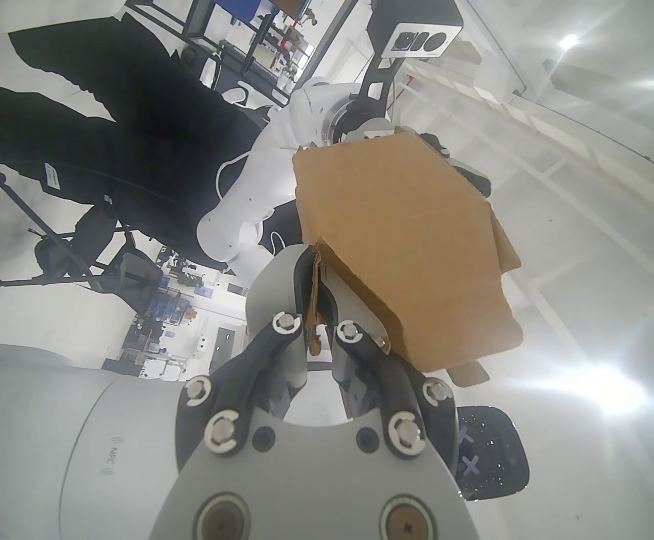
Input: I'd like to know which is nearer the camera: the carton seen at [397, 230] or the spot at [201, 255].
Output: I'd say the carton seen at [397, 230].
Input: In this picture, how far from the camera is the spot at [479, 214]? A rough figure will do.
Output: 108 mm or so.
Input: Depth to the spot at [302, 421], please. A rough figure will do.
Output: Approximately 320 mm.
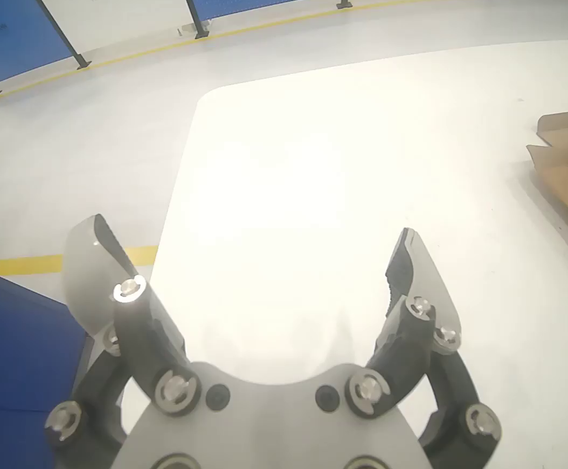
Input: I'd like to know which is nearer the camera: the spot at [100, 39] or the spot at [49, 314].
Output: I'd say the spot at [49, 314].
Input: In this picture, how far from the camera is the spot at [299, 378]? A rough figure will do.
Output: 211 mm or so.
Input: Depth to the spot at [351, 7], please. A rough figure will do.
Output: Approximately 2351 mm.
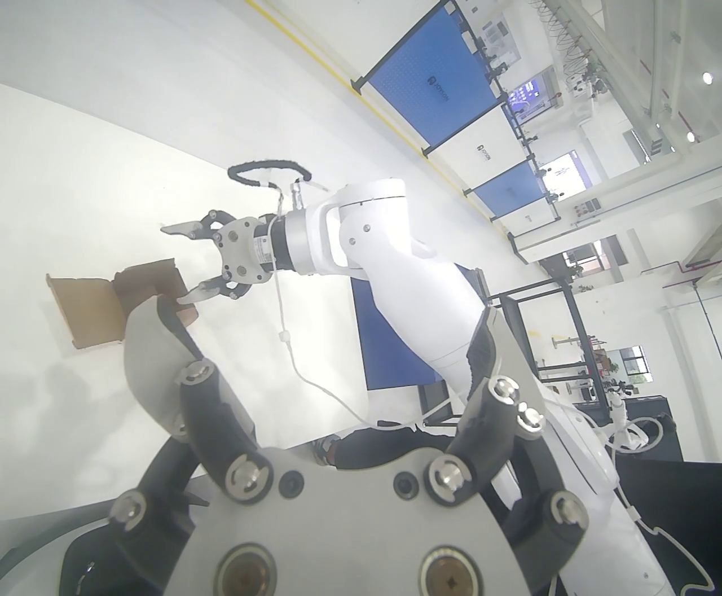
Input: I'd like to know which is nearer the camera: the spot at [638, 267] or the spot at [144, 98].
Output: I'd say the spot at [144, 98].
Input: In this picture, how far from the camera is the spot at [579, 166]? A rough figure will do.
Output: 4943 mm or so.
Input: Depth to the spot at [390, 383], please. A rough figure will do.
Output: Approximately 730 mm.
